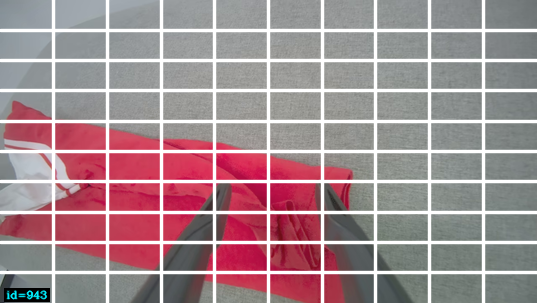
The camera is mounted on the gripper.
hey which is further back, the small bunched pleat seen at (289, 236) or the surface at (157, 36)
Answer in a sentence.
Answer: The surface at (157, 36) is more distant.
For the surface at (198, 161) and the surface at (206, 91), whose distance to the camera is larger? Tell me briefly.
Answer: The surface at (206, 91), by depth.
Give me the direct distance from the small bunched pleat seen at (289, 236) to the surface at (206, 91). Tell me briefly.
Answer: Best guess: 17.2 centimeters.
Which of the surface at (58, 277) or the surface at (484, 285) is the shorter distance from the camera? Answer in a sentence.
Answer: The surface at (484, 285) is closer.
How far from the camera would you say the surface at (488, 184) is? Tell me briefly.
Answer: 13.8 centimeters from the camera.
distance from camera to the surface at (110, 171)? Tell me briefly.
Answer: Somewhere near 20.6 centimeters.
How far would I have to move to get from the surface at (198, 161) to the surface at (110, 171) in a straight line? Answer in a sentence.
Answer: That's roughly 10.3 centimeters.
